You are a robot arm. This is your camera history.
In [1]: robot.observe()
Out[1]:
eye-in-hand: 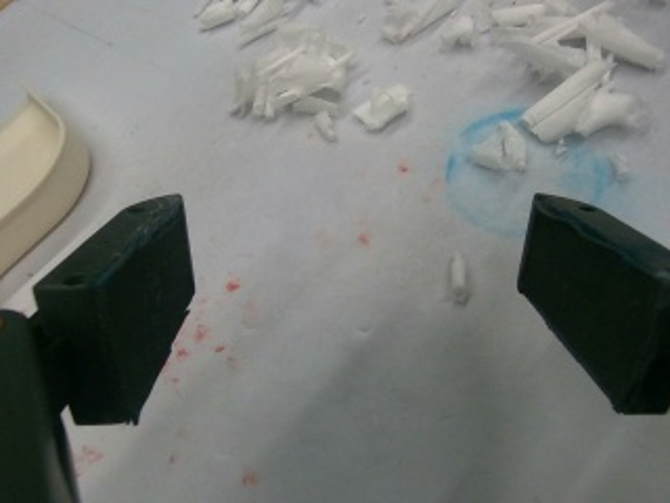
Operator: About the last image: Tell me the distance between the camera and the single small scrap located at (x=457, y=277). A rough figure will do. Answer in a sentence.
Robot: Looking through the camera, the single small scrap located at (x=457, y=277) is about 5 in away.
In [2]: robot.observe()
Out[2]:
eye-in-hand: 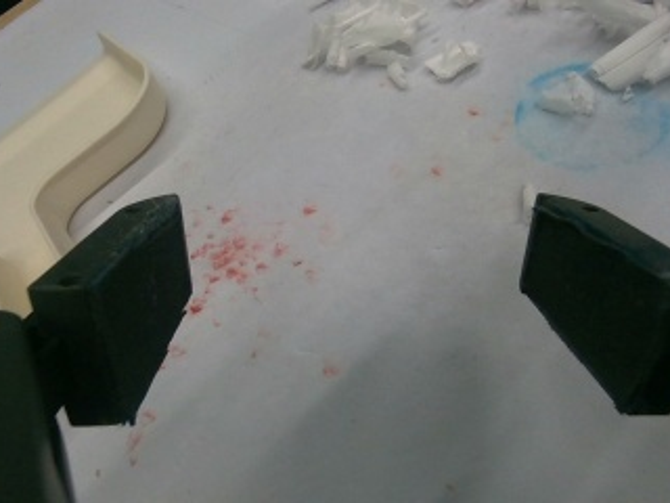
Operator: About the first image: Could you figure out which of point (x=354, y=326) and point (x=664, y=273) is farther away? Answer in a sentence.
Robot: When point (x=354, y=326) and point (x=664, y=273) are compared by camera distance, the farther is point (x=354, y=326).
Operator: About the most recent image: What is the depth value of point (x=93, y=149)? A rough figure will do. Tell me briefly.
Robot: Point (x=93, y=149) is at a depth of 7 in.
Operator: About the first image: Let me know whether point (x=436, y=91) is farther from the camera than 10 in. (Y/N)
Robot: N
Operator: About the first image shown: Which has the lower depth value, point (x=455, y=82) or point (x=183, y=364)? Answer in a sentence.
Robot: In the comparison between point (x=455, y=82) and point (x=183, y=364), the closer to the camera is point (x=183, y=364).
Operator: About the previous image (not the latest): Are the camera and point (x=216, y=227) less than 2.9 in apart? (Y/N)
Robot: N
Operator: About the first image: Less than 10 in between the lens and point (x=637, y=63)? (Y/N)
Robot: Y
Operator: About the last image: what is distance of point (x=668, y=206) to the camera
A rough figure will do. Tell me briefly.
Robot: The depth at point (x=668, y=206) is 5 in.
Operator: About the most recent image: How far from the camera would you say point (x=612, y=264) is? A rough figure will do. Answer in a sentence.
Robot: From where the picture was taken, point (x=612, y=264) is about 3 in away.
